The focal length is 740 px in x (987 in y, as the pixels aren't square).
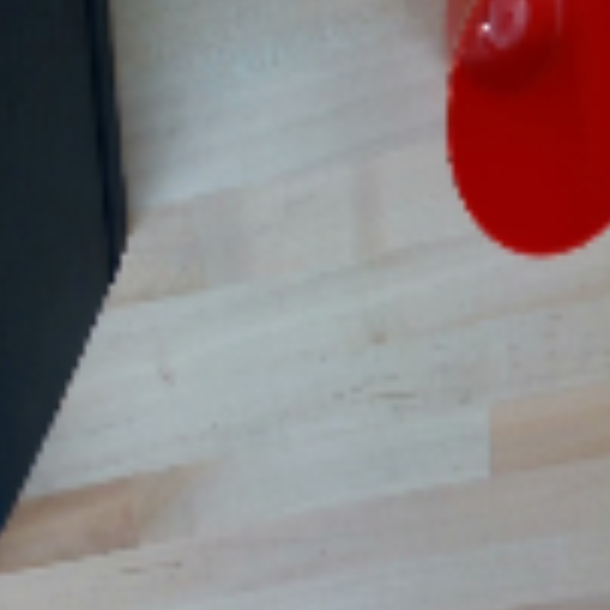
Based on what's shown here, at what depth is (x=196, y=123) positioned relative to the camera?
333 mm

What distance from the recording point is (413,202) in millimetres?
349

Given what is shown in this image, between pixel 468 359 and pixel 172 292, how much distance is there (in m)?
0.149

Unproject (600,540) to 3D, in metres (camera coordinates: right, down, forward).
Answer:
(0.165, 0.098, 0.411)

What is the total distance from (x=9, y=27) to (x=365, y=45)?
156 millimetres

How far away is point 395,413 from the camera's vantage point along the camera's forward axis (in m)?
0.385

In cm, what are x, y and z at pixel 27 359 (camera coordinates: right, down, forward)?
(-8.4, 1.2, 23.1)

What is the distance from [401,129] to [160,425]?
16.5 cm

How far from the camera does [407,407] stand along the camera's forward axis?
0.384m

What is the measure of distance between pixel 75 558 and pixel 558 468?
0.265 metres

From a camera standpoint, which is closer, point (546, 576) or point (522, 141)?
point (522, 141)

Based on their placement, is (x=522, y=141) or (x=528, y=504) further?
(x=528, y=504)

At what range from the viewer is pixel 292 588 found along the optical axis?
42.1cm

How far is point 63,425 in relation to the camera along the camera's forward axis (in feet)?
1.259

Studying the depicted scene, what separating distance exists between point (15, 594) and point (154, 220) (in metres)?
0.192

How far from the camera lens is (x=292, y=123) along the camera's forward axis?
33.2cm

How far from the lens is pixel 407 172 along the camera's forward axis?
1.129 ft

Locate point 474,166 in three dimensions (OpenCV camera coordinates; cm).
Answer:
(6.1, -3.8, 27.0)

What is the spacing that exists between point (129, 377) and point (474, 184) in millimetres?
194

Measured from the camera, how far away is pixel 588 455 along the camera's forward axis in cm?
39.3
